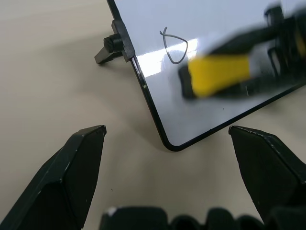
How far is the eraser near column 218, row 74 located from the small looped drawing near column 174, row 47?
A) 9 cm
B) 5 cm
B) 5 cm
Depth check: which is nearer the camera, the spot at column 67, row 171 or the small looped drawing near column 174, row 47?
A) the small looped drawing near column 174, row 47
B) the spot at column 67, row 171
B) the spot at column 67, row 171
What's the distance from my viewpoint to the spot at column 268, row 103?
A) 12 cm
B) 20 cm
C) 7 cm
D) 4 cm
B) 20 cm
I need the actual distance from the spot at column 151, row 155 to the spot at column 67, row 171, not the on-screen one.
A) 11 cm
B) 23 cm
A) 11 cm
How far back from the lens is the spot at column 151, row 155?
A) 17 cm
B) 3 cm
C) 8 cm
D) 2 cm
A) 17 cm
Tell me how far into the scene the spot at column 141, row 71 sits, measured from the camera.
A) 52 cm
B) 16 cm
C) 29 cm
B) 16 cm
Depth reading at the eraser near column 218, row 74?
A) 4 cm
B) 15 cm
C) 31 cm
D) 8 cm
B) 15 cm
